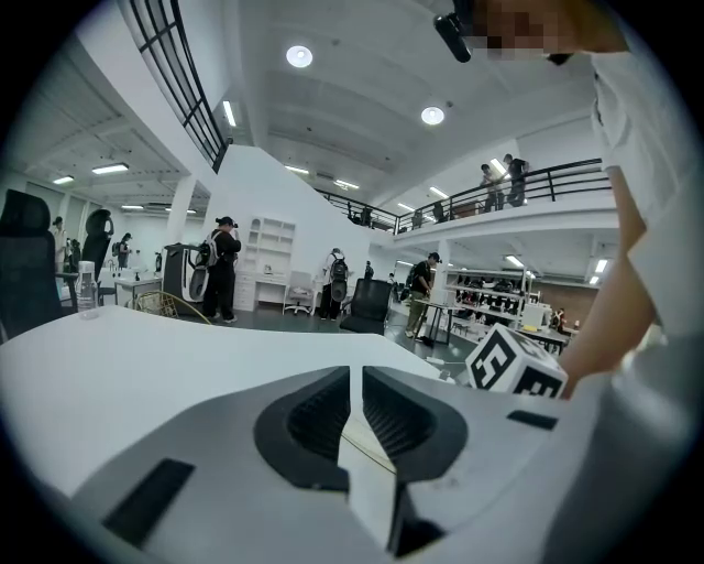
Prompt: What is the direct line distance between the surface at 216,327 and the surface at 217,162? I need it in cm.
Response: 452.0 centimetres

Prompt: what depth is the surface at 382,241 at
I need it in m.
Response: It's roughly 5.902 metres from the lens.

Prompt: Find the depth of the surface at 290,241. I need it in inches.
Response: It's roughly 134.4 inches from the lens.

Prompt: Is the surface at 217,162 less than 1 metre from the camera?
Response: No

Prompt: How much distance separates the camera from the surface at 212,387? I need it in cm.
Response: The camera is 22.9 centimetres from the surface at 212,387.

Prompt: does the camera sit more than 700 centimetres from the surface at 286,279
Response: No

